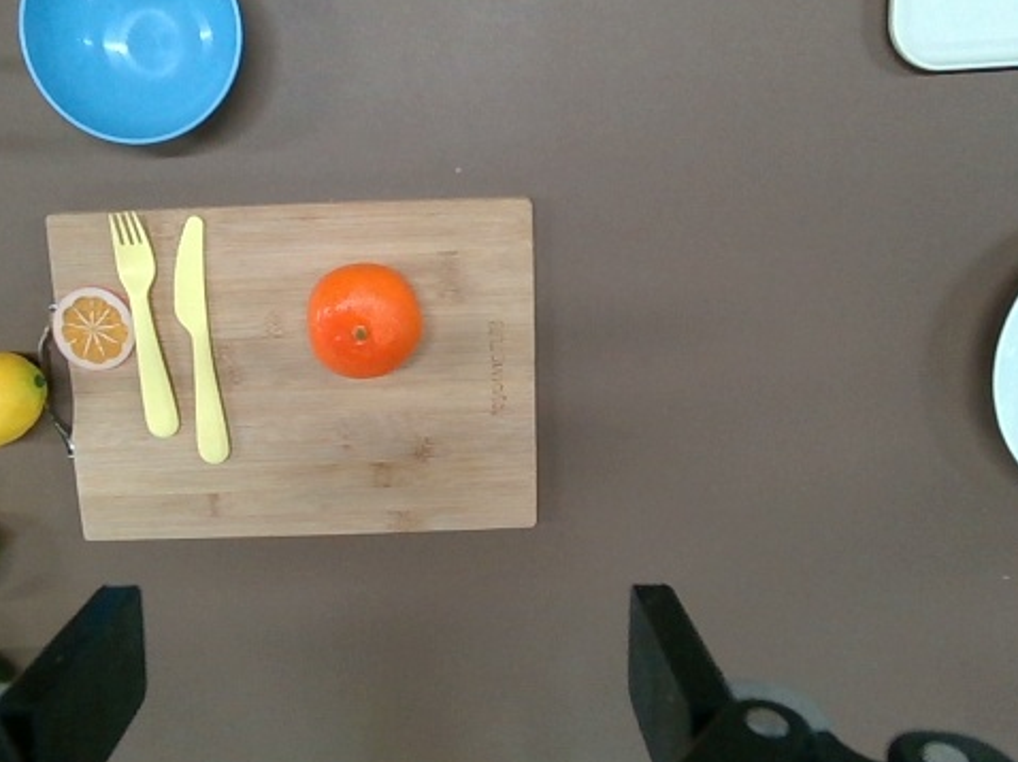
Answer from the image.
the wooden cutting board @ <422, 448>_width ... 323 mm
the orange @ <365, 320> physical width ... 72 mm
